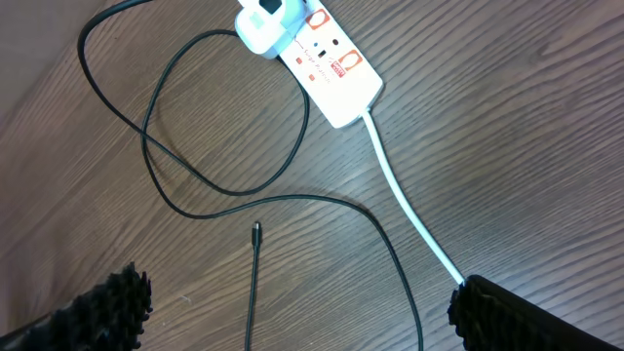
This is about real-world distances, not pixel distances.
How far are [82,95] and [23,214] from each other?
23.1 centimetres

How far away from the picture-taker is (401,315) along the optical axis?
34.4 cm

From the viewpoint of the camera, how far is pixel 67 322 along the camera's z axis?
0.064 metres

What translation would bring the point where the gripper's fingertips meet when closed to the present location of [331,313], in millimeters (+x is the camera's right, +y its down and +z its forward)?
(27, 127, 272)

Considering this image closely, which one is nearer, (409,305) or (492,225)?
(492,225)

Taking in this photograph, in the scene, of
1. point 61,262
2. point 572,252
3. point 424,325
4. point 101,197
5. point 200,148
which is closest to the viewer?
point 572,252

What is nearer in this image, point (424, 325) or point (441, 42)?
point (441, 42)

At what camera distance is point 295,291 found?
1.237ft

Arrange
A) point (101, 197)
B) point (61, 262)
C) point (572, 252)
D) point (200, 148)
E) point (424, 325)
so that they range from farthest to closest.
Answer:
point (61, 262) > point (101, 197) > point (200, 148) > point (424, 325) > point (572, 252)

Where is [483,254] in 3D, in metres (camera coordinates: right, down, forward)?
(0.173, 0.080, 0.313)

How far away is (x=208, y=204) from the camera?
15.76 inches

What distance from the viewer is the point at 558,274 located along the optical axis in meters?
0.296

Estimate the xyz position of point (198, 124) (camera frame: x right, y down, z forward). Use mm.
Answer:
(-137, -62, 392)

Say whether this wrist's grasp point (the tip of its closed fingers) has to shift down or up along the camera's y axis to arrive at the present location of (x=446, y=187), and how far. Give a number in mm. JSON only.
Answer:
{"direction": "up", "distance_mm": 21}

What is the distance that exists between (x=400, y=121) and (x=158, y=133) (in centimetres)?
30.3

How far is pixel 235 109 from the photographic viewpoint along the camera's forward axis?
0.376 metres

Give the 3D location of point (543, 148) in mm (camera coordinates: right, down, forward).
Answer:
(217, -24, 289)

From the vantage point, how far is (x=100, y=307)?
0.237 ft

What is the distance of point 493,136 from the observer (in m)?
0.300

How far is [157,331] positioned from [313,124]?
368 mm

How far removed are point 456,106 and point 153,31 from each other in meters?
0.371

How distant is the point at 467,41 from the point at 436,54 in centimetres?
2.9

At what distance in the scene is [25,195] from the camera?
0.496 m

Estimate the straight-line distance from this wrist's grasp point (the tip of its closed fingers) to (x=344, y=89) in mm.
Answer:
250

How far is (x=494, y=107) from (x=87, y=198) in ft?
1.755

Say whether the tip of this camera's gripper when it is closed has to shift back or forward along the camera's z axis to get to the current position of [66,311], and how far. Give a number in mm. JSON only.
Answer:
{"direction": "back", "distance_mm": 27}

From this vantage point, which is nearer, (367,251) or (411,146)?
(411,146)
